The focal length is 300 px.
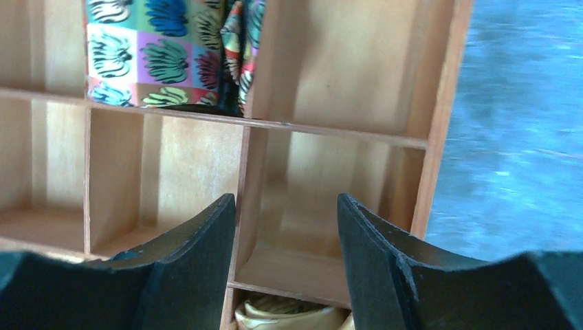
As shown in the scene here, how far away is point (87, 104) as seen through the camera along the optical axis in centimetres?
14.4

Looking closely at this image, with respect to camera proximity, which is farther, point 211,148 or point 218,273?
point 211,148

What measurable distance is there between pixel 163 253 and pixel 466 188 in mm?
171

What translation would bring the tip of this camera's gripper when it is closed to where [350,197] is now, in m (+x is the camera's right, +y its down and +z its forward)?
(0.029, -0.002, -0.014)

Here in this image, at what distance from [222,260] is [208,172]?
7.6 cm

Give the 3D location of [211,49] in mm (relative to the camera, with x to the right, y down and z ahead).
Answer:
(-35, -52, 132)

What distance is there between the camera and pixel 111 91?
124 mm

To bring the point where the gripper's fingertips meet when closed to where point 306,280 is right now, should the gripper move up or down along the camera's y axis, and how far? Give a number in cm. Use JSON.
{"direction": "down", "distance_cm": 4.4}

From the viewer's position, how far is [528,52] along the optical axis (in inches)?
6.36

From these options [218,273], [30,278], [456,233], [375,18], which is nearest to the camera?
[30,278]

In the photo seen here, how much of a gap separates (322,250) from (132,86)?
0.13 metres

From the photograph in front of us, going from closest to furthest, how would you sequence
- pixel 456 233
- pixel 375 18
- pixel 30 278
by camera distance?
pixel 30 278 → pixel 375 18 → pixel 456 233

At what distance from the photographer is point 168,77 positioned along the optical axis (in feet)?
0.41

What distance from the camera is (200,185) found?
18.2 centimetres

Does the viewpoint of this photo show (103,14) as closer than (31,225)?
Yes

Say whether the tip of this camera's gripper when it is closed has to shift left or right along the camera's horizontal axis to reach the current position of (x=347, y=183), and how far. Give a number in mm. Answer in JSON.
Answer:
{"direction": "right", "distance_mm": 35}

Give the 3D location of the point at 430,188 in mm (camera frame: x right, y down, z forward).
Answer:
(65, 11, 137)

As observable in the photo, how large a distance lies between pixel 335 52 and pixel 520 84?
4.13 inches

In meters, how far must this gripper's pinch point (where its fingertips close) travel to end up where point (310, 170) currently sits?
0.03

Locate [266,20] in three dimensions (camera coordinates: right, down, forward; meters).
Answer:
(-0.011, -0.066, 0.135)

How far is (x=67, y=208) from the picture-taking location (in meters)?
0.20

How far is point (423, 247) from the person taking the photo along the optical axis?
3.16 inches

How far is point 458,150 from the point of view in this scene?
0.17 m

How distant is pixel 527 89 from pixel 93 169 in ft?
0.78

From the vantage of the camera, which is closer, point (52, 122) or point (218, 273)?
point (218, 273)

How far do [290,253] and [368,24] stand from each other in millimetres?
137

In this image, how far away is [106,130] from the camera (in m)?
0.16
